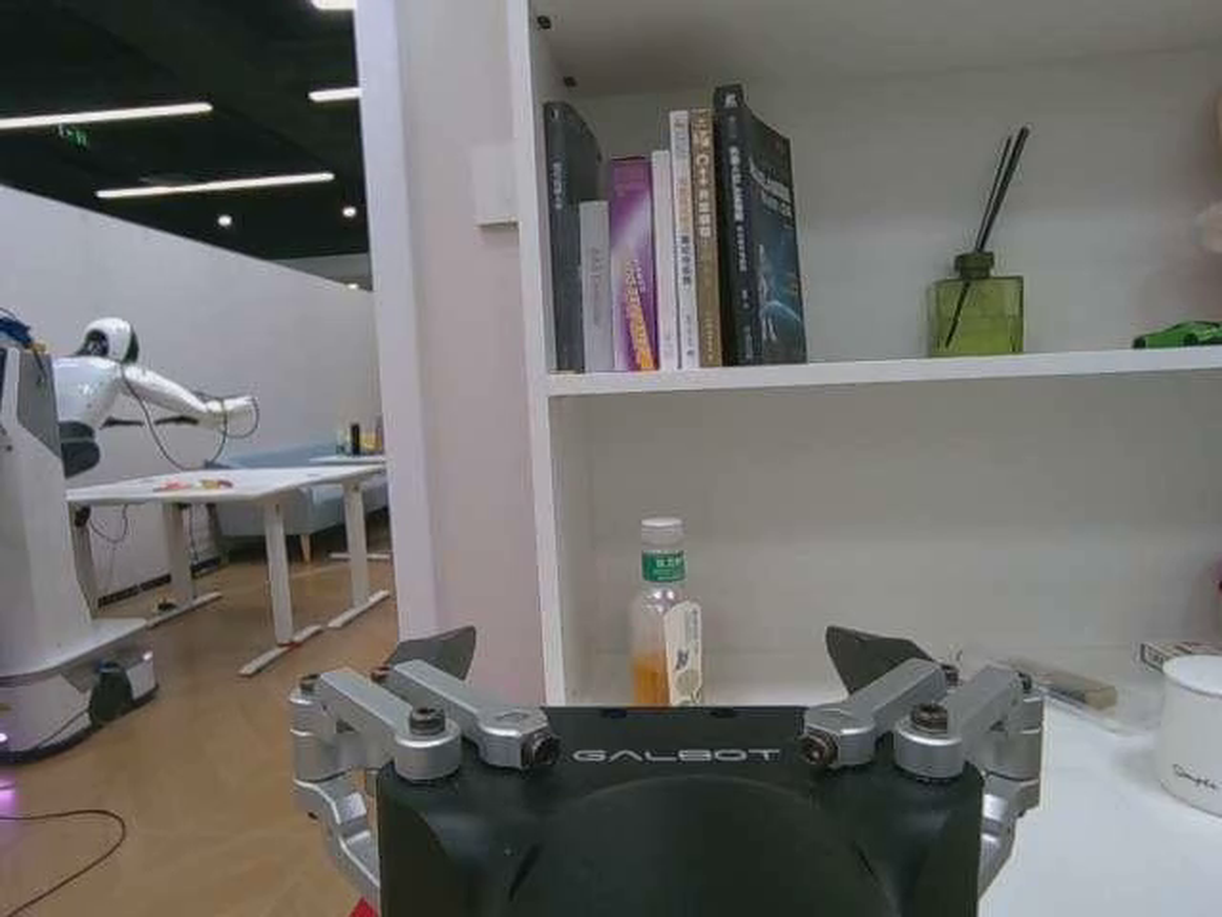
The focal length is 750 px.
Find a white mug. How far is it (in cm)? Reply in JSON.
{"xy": [1190, 736], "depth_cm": 56.2}
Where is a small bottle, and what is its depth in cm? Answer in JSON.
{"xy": [978, 306], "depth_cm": 82.8}
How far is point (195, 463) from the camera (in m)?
4.645
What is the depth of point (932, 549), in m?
0.899
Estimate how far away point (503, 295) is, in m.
0.926
